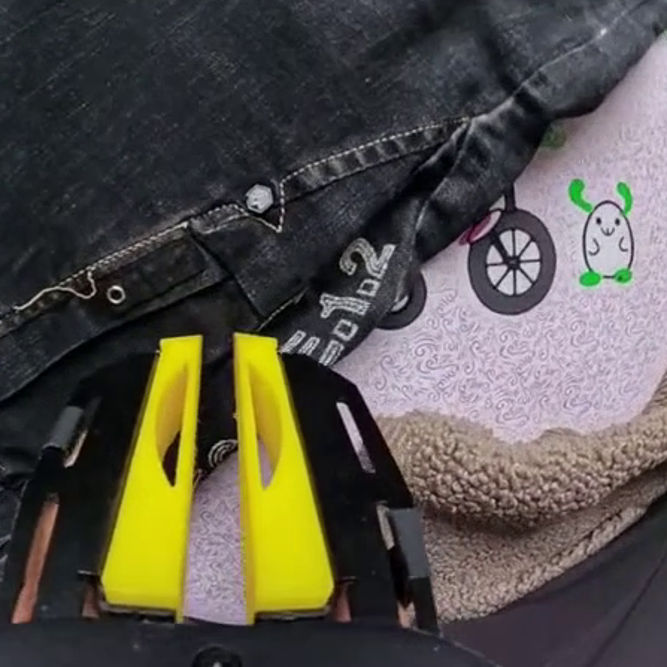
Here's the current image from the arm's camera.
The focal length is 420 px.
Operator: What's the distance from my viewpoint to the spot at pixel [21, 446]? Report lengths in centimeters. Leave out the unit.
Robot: 11.9
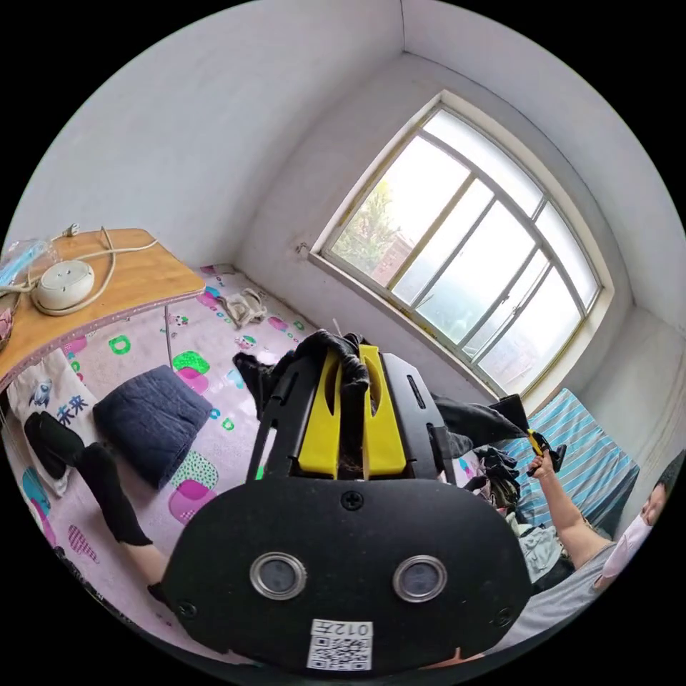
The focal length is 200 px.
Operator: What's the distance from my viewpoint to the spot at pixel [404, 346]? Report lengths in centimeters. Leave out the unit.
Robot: 119.6
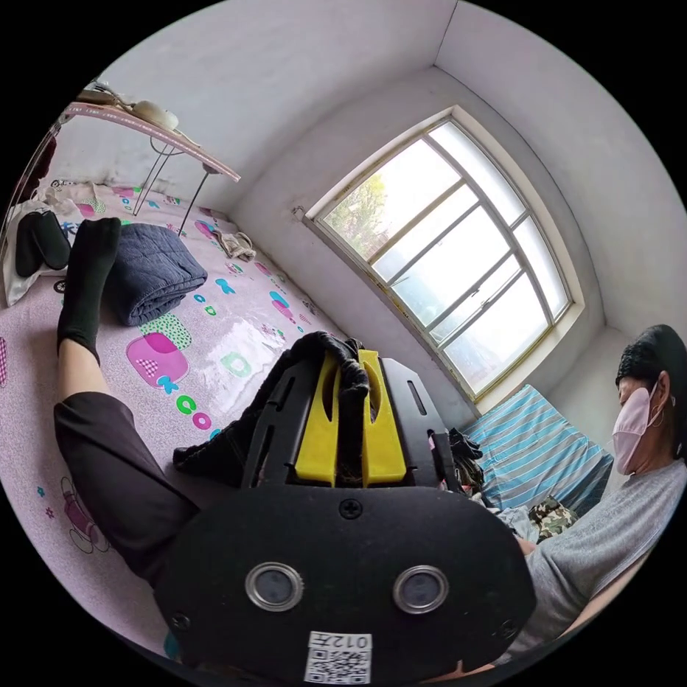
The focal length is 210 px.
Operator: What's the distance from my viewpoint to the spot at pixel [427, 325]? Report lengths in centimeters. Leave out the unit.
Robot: 138.3
